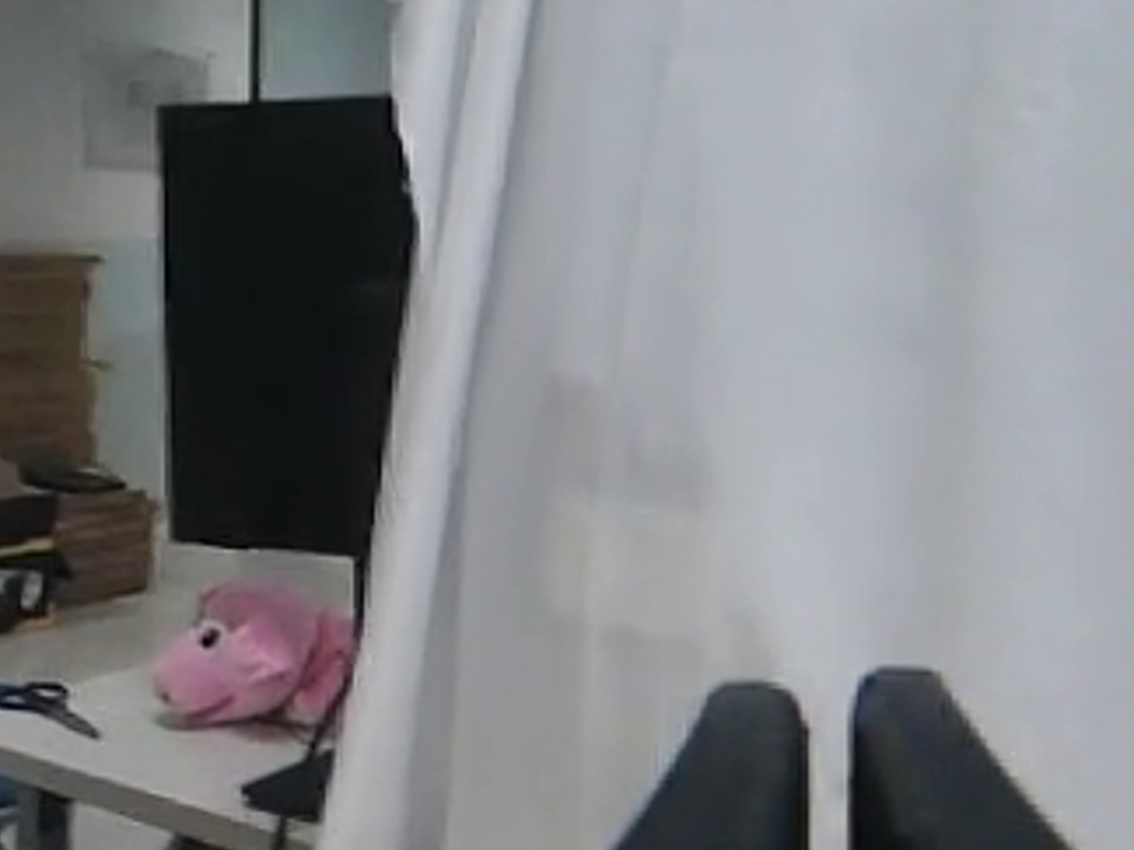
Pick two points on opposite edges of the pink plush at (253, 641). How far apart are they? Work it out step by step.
True size ≈ 11.3 cm
Edge pixels: (253, 582), (253, 718)
Size in the image = 718 - 582 = 136 px
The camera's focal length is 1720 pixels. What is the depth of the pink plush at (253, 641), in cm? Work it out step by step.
Distance from the camera = focal length × true size / size in the image = 1720 × 11.3 / 136 = 142.9 cm
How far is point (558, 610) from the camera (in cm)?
101.1
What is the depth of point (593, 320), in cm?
98.0
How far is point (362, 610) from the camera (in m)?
1.09
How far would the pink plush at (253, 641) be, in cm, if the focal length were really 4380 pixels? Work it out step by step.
Distance from the camera = focal length × true size / size in the image = 4380 × 11.3 / 136 = 363.9 cm
